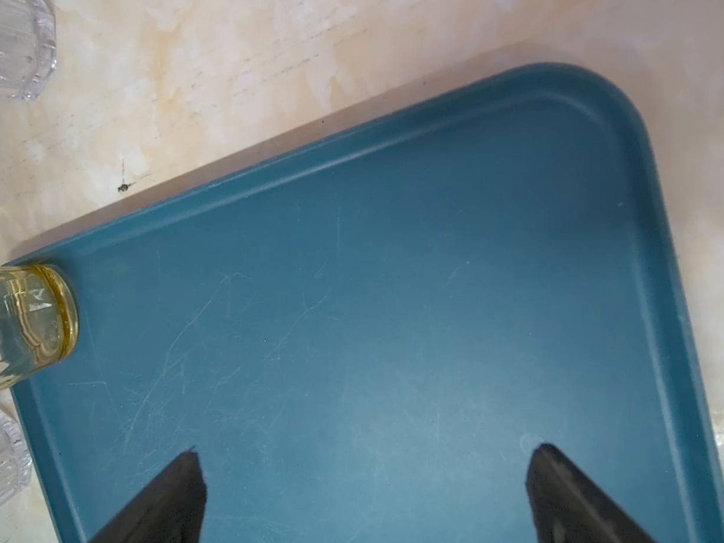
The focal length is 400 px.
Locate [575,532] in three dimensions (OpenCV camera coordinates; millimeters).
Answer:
(44, 50, 84)

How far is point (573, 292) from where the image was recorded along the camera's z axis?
0.152 m

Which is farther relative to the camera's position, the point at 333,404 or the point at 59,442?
the point at 59,442

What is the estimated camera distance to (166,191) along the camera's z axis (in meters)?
0.218

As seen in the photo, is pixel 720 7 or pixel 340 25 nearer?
pixel 720 7

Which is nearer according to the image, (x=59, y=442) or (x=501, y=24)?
(x=501, y=24)

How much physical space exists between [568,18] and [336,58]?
0.302ft

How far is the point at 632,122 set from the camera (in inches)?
5.12

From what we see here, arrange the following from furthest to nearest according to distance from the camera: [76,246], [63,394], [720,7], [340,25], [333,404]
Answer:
1. [63,394]
2. [76,246]
3. [333,404]
4. [340,25]
5. [720,7]

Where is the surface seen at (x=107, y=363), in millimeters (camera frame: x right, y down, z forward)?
(-160, 53, 254)

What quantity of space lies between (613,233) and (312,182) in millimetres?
124

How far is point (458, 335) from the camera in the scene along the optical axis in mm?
171

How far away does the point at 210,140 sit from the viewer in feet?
0.662

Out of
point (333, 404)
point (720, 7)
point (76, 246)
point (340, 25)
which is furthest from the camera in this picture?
point (76, 246)

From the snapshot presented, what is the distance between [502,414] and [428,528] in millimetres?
68

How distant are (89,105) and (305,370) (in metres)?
0.190

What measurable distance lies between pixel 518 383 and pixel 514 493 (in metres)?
0.047

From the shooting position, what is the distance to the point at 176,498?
0.288 feet

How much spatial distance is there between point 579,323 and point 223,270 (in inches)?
6.60

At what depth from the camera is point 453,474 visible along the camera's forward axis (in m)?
0.184

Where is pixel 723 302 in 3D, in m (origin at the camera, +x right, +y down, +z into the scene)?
(0.127, 0.010, 0.138)

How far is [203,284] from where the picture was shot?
0.215 m

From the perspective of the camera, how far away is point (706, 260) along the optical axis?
0.449ft
